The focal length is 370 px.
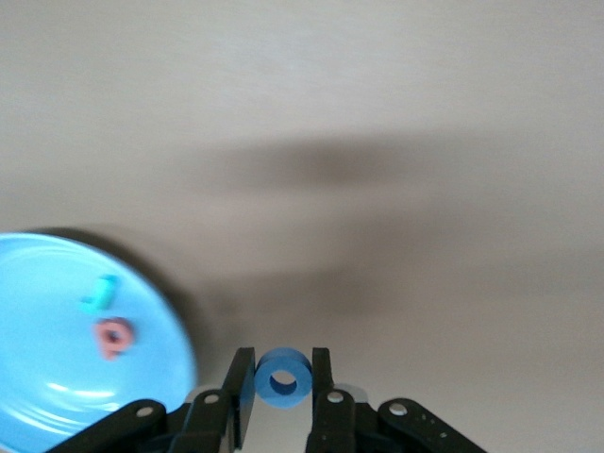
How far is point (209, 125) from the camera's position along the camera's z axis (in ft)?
0.743

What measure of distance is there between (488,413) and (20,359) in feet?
1.209

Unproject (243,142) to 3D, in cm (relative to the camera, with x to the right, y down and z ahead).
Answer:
(-3.8, -5.5, 22.9)

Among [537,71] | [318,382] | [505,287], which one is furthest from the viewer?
[505,287]

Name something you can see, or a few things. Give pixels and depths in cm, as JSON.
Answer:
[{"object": "blue plate", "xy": [58, 377], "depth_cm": 28.4}]

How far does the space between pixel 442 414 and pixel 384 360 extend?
7.2cm

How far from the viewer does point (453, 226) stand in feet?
0.791

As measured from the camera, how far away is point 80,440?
0.096 meters

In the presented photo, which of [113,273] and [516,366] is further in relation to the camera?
[516,366]

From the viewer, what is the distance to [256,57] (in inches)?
8.39

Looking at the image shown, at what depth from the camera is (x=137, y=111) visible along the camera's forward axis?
0.225 metres

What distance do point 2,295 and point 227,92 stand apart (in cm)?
21.9

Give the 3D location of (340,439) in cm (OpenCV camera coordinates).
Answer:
(0.9, 5.2, 9.0)

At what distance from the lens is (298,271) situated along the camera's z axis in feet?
0.838

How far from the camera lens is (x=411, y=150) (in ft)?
0.744

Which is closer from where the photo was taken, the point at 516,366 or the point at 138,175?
the point at 138,175

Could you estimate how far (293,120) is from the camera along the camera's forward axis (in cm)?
22.4
